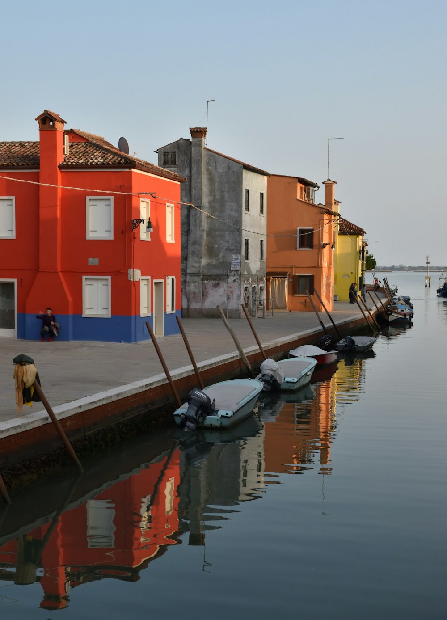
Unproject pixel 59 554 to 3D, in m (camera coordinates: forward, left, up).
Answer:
(9.23, 2.06, -3.07)

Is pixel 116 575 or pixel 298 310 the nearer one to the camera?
pixel 116 575

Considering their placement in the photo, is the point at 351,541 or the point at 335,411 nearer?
the point at 351,541

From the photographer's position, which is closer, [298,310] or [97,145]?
[97,145]

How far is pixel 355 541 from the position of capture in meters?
9.63

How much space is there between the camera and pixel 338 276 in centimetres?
6147

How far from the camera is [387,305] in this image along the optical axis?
175 ft

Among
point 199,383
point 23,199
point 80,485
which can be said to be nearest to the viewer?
point 80,485

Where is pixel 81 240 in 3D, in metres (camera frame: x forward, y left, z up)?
(24.55, 4.75, 2.33)

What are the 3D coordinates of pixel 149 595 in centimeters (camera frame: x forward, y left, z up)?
(800, 80, -311)

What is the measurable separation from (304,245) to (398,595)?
37.1 m

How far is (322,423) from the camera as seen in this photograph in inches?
703

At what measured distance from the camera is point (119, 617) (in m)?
7.50

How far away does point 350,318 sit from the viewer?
39969 mm

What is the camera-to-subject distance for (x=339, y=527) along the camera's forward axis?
1018 cm

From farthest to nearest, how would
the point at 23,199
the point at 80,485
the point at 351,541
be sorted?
the point at 23,199 → the point at 80,485 → the point at 351,541

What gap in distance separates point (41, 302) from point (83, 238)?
2.60 metres

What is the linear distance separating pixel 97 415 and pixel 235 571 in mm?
5700

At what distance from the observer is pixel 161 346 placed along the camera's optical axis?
77.6ft

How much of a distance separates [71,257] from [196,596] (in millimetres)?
17996

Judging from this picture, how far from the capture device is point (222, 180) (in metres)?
36.7

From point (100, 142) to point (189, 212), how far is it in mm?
9170

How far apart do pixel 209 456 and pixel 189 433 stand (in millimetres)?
1719
